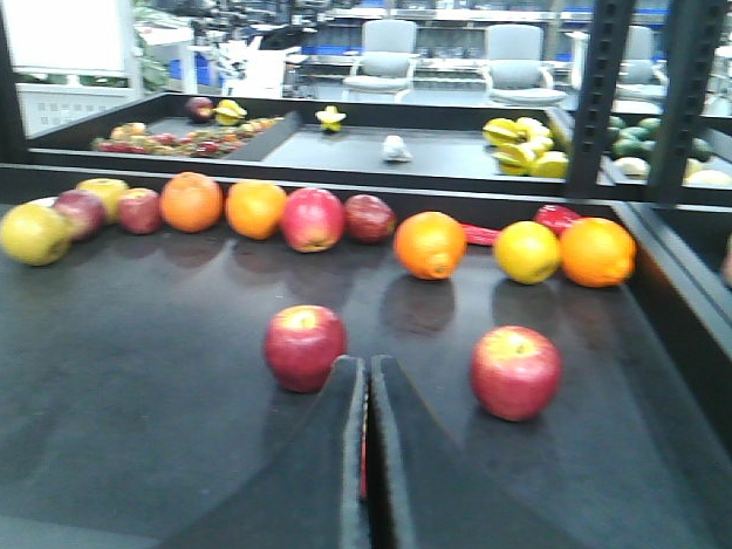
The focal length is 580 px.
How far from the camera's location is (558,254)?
770 millimetres

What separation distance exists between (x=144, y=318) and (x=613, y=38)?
2.435 ft

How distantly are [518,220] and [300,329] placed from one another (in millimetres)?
515

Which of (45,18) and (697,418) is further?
(45,18)

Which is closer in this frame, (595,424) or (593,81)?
(595,424)

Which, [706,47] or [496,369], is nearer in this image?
[496,369]

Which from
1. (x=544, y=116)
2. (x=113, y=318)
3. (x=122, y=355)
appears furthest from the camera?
(x=544, y=116)

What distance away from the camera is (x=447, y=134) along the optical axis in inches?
65.55

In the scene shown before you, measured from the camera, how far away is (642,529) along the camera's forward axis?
1.402 feet

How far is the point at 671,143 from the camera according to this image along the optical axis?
873 millimetres

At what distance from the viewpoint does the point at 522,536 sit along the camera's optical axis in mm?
62

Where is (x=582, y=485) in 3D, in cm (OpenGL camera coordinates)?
(17.1, -16.6, -46.6)

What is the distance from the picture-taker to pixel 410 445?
3.28 inches

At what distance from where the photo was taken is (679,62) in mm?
832

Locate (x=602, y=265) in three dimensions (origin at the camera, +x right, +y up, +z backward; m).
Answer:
(0.303, 0.012, -0.746)

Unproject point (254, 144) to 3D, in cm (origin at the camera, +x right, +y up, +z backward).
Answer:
(-26.2, 30.6, -135.2)

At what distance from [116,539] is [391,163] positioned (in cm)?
107.6

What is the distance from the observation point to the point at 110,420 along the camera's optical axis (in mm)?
526

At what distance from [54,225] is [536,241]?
0.652 metres

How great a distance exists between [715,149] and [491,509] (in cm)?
171.7

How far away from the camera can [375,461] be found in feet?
0.328

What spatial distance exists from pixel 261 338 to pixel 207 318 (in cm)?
8.3

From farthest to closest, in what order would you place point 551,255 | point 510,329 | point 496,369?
point 551,255, point 510,329, point 496,369
